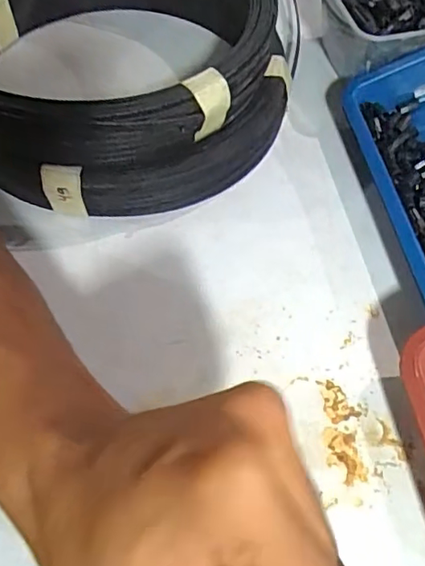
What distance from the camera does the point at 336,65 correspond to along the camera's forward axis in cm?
49.6

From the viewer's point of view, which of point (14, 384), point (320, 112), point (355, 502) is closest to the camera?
point (14, 384)

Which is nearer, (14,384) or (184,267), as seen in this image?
(14,384)

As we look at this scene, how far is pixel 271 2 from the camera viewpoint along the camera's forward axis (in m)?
0.43

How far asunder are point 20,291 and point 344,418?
0.643 ft

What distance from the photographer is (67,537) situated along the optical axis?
160 mm

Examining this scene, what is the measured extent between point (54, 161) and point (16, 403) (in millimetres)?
208

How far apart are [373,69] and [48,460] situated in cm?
38.3

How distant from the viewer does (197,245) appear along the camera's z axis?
0.40 metres

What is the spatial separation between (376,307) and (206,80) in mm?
184

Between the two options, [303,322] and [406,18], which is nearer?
[303,322]

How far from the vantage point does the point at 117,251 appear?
395 mm

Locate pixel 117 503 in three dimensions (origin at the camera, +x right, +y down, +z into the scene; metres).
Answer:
(-0.026, 0.061, 0.153)

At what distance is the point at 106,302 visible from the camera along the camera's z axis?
374 millimetres

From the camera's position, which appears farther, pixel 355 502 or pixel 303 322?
pixel 303 322

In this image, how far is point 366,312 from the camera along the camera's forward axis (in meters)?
0.37

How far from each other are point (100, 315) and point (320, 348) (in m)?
0.14

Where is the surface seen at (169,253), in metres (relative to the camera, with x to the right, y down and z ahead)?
(-0.029, -0.020, 0.392)

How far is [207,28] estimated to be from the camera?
1.734ft

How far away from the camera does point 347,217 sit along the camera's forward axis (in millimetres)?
407

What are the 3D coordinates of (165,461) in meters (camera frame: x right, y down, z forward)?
(-0.013, 0.049, 0.152)

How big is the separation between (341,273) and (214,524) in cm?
26.8

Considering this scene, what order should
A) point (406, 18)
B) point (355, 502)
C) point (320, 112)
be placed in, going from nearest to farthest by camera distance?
point (355, 502) < point (406, 18) < point (320, 112)
